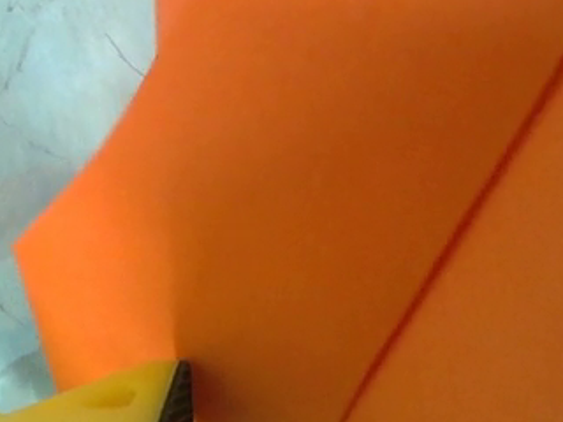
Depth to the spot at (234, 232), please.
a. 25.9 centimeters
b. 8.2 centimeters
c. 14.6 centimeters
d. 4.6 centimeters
b
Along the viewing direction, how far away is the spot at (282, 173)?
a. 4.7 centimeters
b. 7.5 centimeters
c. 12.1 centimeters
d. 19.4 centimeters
b
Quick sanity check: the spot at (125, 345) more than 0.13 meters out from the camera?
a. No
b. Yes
a
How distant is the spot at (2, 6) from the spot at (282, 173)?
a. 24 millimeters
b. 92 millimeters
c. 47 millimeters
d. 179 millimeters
b
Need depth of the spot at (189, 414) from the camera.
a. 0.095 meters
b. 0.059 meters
a
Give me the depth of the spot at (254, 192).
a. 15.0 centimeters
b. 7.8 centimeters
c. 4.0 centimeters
b
